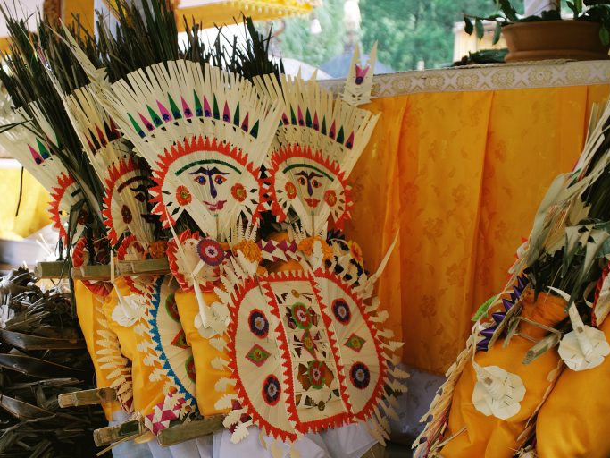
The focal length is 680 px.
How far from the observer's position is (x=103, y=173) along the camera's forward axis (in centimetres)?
158

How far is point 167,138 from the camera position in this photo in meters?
1.57

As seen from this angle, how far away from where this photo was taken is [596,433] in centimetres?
116

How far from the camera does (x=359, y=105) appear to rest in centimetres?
201

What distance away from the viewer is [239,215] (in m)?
1.67

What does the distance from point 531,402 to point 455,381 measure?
0.57ft

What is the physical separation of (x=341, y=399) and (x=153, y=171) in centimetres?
71

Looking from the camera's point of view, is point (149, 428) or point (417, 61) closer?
point (149, 428)

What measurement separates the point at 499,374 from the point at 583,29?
1.07 m

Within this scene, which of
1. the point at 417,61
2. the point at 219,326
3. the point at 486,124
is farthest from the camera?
the point at 417,61

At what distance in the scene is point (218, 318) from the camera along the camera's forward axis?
1566 mm

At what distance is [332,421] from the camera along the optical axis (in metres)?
1.65

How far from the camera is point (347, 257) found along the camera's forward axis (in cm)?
184

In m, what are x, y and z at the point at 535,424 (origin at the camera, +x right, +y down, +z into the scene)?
(0.42, 0.36, 1.25)

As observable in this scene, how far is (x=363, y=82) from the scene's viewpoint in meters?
1.93

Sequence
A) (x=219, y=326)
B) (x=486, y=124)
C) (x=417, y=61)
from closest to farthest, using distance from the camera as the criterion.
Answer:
(x=219, y=326), (x=486, y=124), (x=417, y=61)

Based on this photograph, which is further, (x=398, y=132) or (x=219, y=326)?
(x=398, y=132)

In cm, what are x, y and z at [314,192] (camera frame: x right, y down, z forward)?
(3, -10, 184)

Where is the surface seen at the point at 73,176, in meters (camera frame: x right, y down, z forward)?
(-0.57, -0.13, 1.67)

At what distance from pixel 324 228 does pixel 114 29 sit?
3.11ft

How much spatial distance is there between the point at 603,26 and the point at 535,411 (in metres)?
1.11

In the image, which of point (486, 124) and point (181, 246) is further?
point (486, 124)

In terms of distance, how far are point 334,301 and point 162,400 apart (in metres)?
0.50
